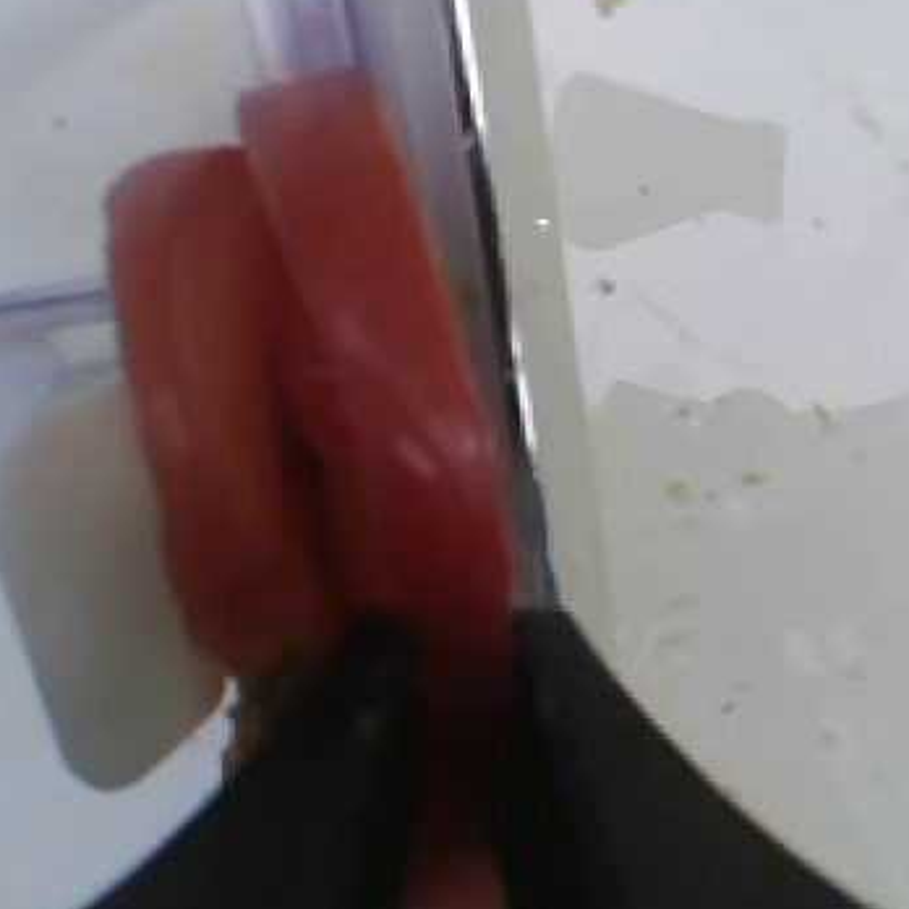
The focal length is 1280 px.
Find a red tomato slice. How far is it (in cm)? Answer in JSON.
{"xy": [197, 270], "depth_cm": 10.6}
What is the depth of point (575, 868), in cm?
7.5
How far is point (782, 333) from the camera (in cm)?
16.7
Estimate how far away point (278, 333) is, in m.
0.107
